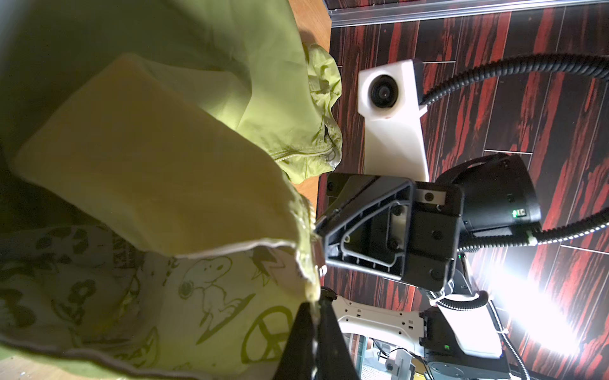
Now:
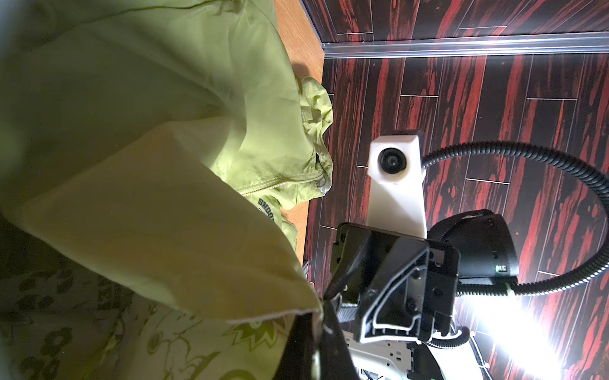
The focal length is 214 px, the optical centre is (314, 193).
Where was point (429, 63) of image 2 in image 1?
[446, 25]
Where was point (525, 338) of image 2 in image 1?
[543, 313]
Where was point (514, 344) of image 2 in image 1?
[531, 319]
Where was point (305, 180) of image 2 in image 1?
[314, 154]
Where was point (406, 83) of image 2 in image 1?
[420, 49]
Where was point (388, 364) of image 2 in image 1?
[400, 332]
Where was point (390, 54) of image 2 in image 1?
[403, 18]
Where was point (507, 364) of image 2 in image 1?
[523, 339]
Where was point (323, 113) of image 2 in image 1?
[331, 84]
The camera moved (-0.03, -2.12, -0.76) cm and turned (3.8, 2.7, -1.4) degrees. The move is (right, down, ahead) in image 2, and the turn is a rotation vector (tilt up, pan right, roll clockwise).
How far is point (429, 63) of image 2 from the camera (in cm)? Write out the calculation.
Match in image 1: (446, 25)
Lens distortion: small, but non-square pixels can throw off triangulation
Depth ≈ 66.4 cm
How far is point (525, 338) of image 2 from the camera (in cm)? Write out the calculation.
Match in image 1: (543, 313)
Lens distortion: small, but non-square pixels can throw off triangulation
Depth ≈ 66.0 cm
